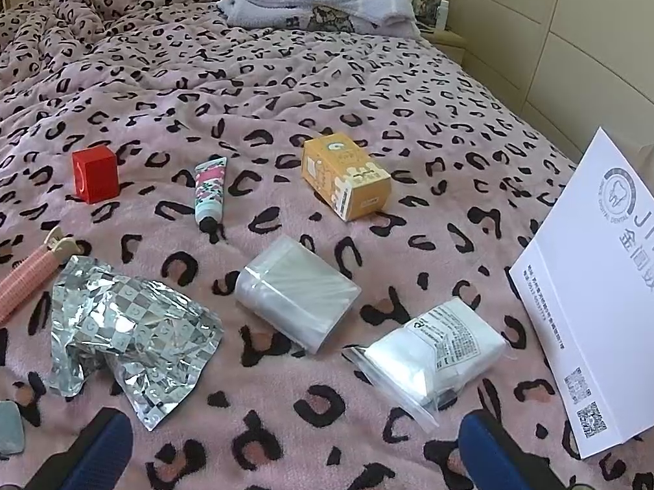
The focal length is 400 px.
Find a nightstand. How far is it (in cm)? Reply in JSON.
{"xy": [454, 45], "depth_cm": 139.7}
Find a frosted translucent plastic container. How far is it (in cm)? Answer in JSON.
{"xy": [303, 296], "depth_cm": 29.4}
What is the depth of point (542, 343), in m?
0.306
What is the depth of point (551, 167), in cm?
46.9
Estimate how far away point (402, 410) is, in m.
0.268
